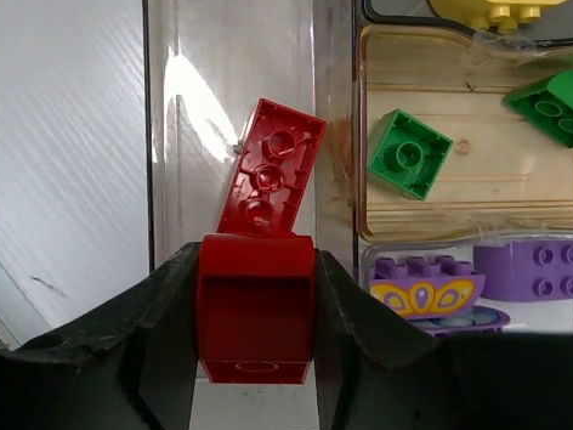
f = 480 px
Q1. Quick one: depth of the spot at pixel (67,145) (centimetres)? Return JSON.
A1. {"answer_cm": 22}

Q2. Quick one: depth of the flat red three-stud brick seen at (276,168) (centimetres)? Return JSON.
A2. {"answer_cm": 21}

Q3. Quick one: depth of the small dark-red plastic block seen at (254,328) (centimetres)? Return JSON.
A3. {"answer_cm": 13}

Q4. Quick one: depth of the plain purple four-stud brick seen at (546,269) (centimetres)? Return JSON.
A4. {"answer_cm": 24}

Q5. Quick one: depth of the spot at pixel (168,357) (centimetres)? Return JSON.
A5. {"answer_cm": 10}

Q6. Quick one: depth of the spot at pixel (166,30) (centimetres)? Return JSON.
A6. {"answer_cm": 22}

